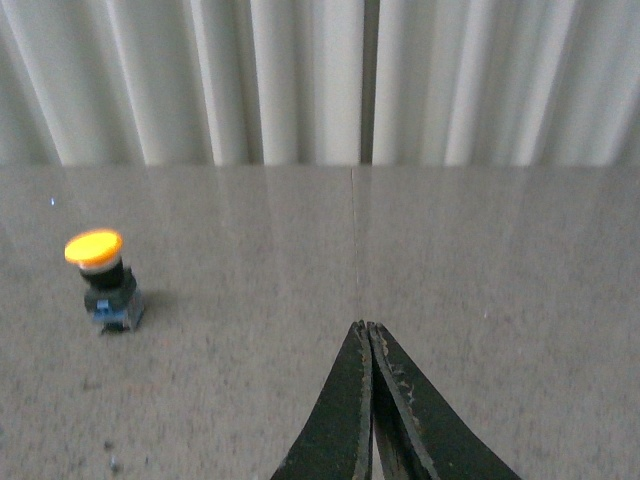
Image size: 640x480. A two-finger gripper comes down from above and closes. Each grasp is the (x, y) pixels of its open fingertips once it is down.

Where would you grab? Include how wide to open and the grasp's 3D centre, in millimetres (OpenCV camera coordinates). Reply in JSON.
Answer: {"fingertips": [[65, 281], [144, 274]], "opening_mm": 58, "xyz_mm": [-164, 26, 301]}

